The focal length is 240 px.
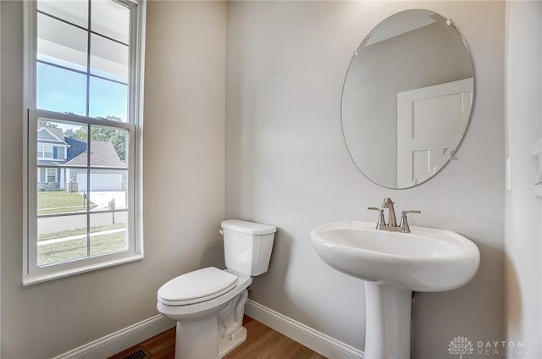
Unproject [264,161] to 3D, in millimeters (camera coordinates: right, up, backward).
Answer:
(-49, 140, -1875)

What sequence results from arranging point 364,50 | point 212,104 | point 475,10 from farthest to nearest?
point 212,104 > point 364,50 > point 475,10

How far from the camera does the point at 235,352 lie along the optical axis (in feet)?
5.15

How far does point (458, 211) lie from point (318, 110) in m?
0.94

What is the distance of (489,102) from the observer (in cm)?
107

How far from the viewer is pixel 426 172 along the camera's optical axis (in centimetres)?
122

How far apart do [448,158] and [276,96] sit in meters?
1.15

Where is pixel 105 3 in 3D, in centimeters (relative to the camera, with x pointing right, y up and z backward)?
(-107, 113, -158)

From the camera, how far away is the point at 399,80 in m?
1.31

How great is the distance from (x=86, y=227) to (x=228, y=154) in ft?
3.66

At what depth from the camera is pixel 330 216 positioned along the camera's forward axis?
60.1 inches

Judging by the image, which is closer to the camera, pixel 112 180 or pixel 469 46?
pixel 469 46

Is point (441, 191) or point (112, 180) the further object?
point (112, 180)

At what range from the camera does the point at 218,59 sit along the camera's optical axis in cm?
211

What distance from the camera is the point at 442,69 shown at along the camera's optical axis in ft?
3.87

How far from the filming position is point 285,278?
177 cm

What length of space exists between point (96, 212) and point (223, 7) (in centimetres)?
193

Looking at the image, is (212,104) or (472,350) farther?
(212,104)

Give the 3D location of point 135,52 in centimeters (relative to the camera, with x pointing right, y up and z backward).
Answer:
(-94, 88, -170)

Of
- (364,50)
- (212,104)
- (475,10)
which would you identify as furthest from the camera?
(212,104)

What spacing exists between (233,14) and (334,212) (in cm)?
186

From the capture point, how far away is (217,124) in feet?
6.91

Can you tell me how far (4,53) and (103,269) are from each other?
49.0 inches
